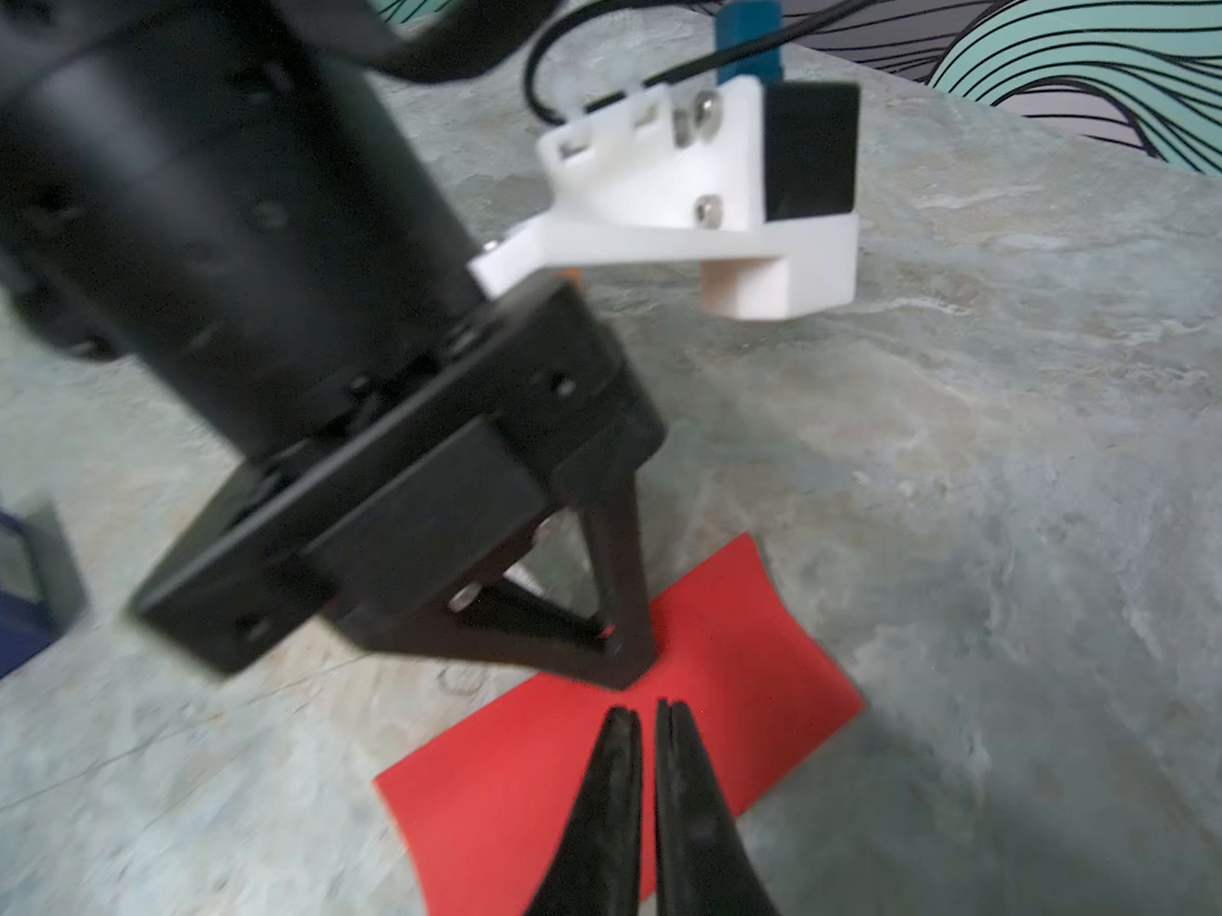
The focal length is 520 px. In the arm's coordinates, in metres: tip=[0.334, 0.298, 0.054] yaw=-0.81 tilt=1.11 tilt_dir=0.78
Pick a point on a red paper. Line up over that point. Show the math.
Red paper: pixel (479, 796)
Where the gripper would land: (649, 784)
Gap right in the image ≈ -0.045 m
Gap up in the image ≈ -0.003 m
Image right, in the arm's axes = (cos(yaw), sin(yaw)) = (cos(-0.81), sin(-0.81)) = (0.689, -0.724)
Image up, in the arm's axes = (-sin(yaw), cos(yaw)) = (0.724, 0.689)
Move = gap right × image right + gap up × image up = -0.045 × (0.689, -0.724) + (-0.003) × (0.724, 0.689) = (-0.033, 0.031) m
Goal = tip + move = (0.334, 0.298) + (-0.033, 0.031) = (0.301, 0.329) m
Length of the move = √((-0.033)² + 0.031²) = 0.045 m
Lined up before the move (within 0.02 m)? 0.045 ≥ 0.02, so no
